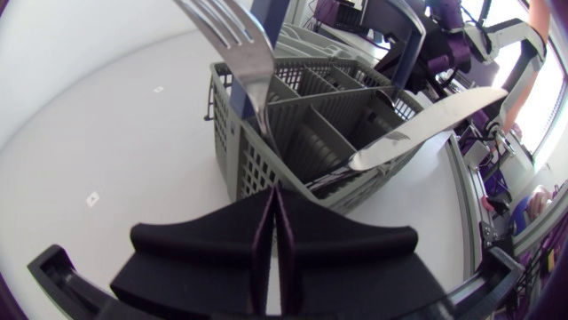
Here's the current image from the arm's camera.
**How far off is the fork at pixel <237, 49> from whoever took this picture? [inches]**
3.5 in

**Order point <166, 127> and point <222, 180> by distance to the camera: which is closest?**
point <222, 180>

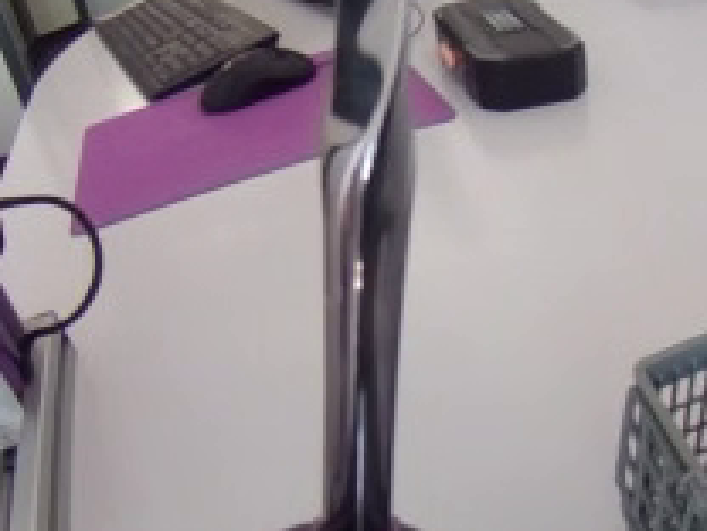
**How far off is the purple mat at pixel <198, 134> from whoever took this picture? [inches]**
29.3 in

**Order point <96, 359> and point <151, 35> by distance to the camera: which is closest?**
point <96, 359>

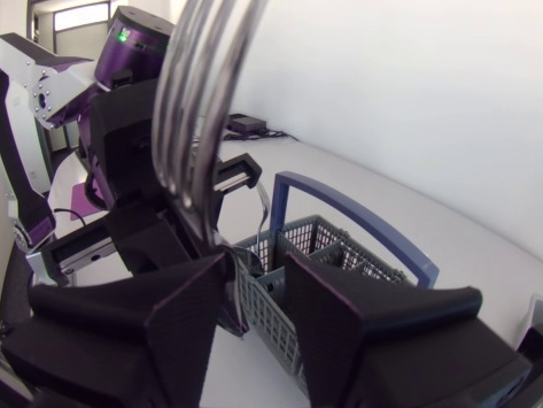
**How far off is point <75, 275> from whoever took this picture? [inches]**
15.2 in

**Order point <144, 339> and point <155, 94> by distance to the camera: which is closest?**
point <144, 339>

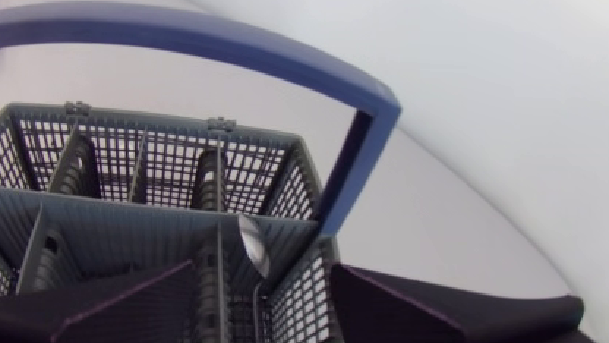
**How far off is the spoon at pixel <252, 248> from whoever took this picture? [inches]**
6.6 in

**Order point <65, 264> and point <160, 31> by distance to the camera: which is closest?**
point <160, 31>

